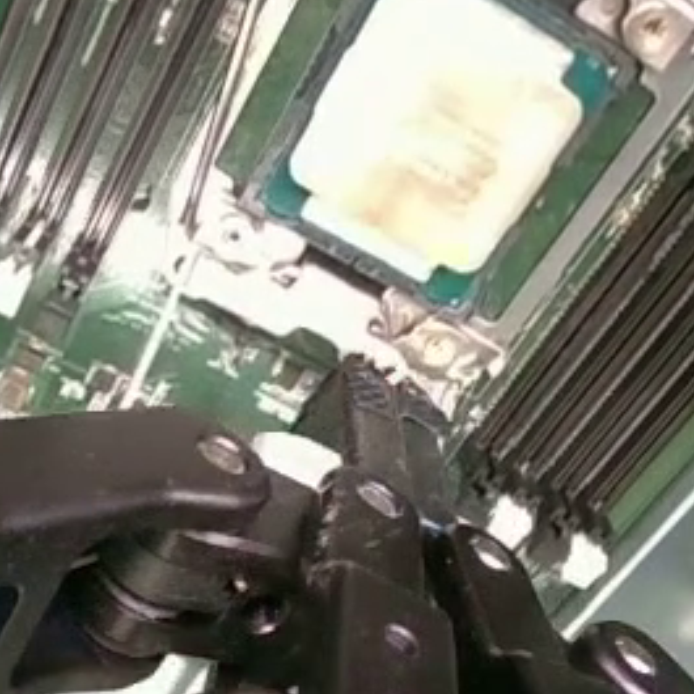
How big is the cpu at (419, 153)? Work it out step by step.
Physical size ≈ 4.8 cm
Opposite edges: (359, 246), (511, 14)
Size in the image = √((511 − 359)² + (246 − 14)²) = 277 px
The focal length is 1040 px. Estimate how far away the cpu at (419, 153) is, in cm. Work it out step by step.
Distance from the camera = focal length × physical size / size in the image = 1040 × 4.8 / 277 = 18.0 cm
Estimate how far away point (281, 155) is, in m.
0.192
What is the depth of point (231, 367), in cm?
22.3
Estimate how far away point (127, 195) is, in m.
0.201
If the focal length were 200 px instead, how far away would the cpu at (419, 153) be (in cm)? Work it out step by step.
Distance from the camera = focal length × physical size / size in the image = 200 × 4.8 / 277 = 3.5 cm
